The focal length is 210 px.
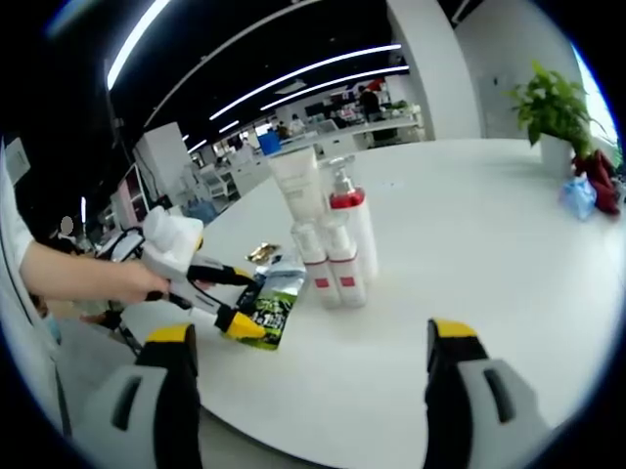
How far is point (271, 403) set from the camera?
0.520ft

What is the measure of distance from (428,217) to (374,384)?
1.026 ft

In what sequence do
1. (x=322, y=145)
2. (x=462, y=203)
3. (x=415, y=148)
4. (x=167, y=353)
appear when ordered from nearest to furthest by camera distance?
(x=167, y=353) → (x=462, y=203) → (x=415, y=148) → (x=322, y=145)

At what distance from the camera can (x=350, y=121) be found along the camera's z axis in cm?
370.9

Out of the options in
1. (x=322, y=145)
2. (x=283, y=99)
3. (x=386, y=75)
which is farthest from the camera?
(x=283, y=99)

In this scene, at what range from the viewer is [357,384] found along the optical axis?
6.14 inches

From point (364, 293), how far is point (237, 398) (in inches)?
7.87

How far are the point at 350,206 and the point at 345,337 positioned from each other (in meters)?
0.148

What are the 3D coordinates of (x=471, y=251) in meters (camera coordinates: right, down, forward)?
(0.242, 0.028, 0.236)

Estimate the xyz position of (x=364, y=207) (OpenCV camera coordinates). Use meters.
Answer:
(0.059, -0.028, 0.218)

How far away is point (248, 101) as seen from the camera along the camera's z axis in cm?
446.5

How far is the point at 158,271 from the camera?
0.187m

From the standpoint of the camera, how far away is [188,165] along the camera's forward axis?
12.010ft

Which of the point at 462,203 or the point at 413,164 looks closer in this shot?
the point at 462,203

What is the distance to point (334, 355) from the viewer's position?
0.195m

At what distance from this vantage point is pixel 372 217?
16.43 inches

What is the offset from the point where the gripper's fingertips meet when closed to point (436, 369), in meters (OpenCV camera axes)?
(0.041, 0.002, -0.069)

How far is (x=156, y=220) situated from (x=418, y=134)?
3.435 metres

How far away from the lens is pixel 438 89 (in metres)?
1.631

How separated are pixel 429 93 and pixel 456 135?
0.628m

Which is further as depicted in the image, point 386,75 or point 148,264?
point 386,75

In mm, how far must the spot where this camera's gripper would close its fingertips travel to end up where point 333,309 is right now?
133

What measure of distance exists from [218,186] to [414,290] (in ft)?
12.098

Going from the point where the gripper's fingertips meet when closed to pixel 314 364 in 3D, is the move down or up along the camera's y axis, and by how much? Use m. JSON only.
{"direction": "down", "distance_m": 0.089}

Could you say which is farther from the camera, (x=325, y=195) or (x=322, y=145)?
(x=322, y=145)

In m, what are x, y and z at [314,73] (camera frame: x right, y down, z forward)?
(0.094, -4.196, 4.173)

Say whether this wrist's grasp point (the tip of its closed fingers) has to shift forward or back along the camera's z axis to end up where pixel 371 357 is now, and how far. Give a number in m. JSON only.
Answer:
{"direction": "forward", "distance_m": 0.050}
